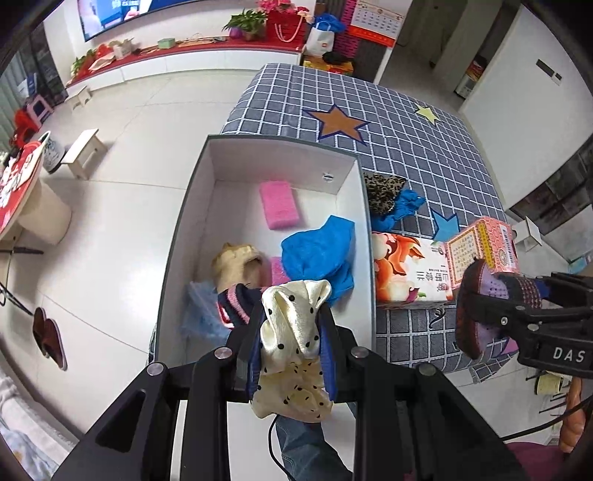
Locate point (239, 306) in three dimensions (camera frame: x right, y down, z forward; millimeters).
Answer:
(-47, 49, 198)

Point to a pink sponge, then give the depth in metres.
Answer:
(278, 204), 0.315 metres

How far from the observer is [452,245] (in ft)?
0.892

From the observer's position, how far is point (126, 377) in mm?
637

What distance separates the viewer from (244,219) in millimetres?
319

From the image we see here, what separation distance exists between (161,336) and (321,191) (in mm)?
302

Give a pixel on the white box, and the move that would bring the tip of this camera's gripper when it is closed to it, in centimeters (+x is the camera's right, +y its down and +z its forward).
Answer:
[282, 144], offset (-1.1, -17.5, 14.2)

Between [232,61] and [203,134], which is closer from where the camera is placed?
[203,134]

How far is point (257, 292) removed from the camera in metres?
0.212

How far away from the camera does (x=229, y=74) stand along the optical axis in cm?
135.4

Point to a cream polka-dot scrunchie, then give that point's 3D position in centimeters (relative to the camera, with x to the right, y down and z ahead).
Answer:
(293,344), at (0.1, 3.8, 8.8)

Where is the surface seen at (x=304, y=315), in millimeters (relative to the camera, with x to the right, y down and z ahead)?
(6, 27, 95)

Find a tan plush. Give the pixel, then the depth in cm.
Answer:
[237, 263], 24.9 cm

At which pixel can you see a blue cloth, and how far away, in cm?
[319, 255], 25.5 cm

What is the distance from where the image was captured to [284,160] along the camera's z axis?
297 millimetres

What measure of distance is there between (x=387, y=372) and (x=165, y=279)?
0.621 feet

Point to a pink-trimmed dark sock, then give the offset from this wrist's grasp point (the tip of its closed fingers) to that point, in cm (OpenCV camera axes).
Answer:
(237, 300), offset (-4.8, 0.8, 6.8)

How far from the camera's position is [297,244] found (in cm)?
26.6

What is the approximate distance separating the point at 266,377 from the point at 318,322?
0.038 metres

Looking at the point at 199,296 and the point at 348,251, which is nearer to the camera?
the point at 199,296

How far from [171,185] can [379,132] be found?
36.72 inches

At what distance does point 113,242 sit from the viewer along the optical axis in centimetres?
82.3

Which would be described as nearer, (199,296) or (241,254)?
(199,296)
